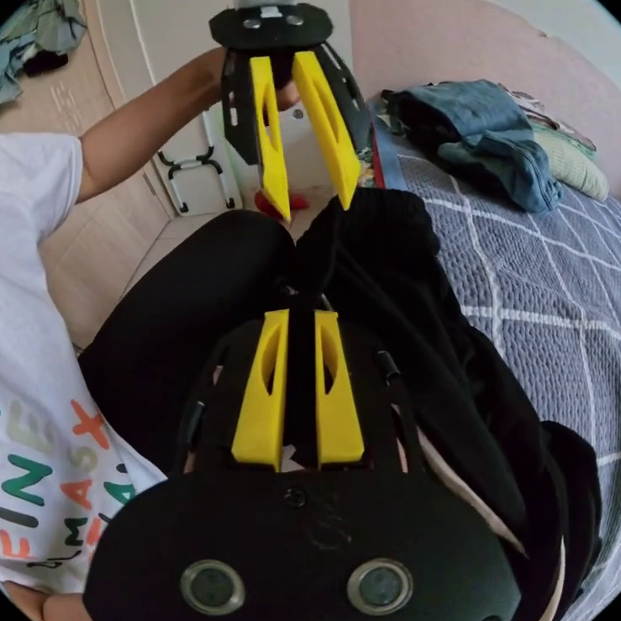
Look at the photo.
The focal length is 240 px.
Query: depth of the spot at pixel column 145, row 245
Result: It's 1.153 meters away.
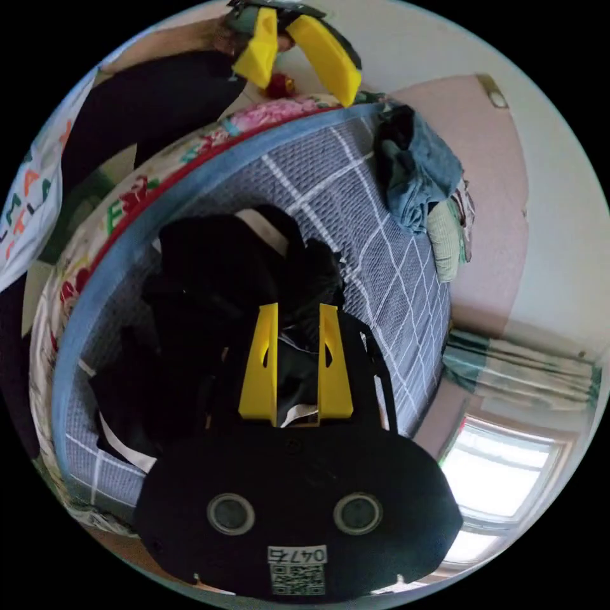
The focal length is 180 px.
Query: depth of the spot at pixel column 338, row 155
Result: It's 0.275 meters away.
